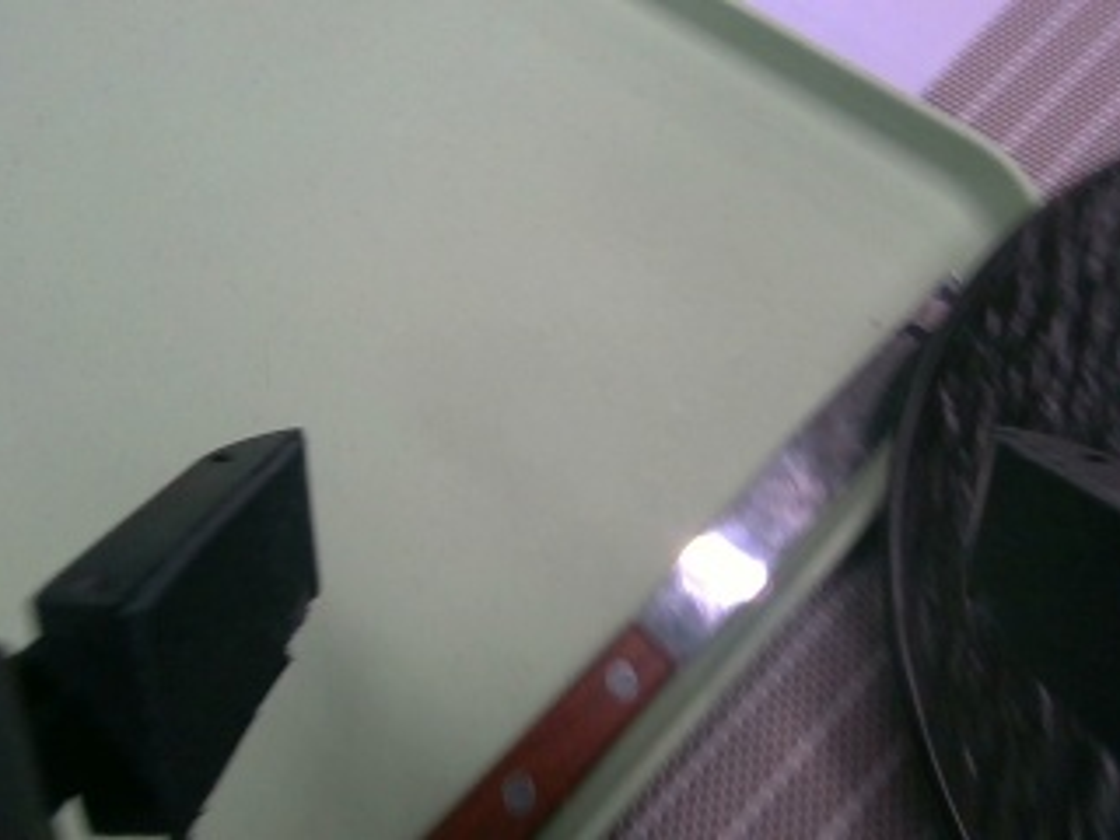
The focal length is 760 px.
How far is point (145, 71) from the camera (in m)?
0.229
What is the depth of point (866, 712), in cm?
14.8
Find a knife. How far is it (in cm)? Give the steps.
Position in the image: (726, 565)
Edge pixels: (684, 552), (743, 607)
Size in pixels = sqrt((743 - 684)^2 + (607 - 552)^2) = 81 px
Real size: about 1.6 cm
Distance = focal length * real size / size in pixels = 760 * 1.6 / 81 = 15.0 cm
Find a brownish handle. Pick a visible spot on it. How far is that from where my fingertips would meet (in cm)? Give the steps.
Where the fingertips would meet: pixel (629, 463), depth: about 11.2 cm
Brownish handle: pixel (547, 761), depth: about 14.5 cm
Forward = object depth - fingertip depth = 14.5 - 11.2 = 3.3 cm
Right of the fingertips: about -1.3 cm
Down from the fingertips: about 5.9 cm
Straight-line distance = sqrt(forward^2 + right^2 + down^2) = sqrt(3.3^2 + (-1.3)^2 + 5.9^2) = 6.9 cm
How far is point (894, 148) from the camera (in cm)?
18.7
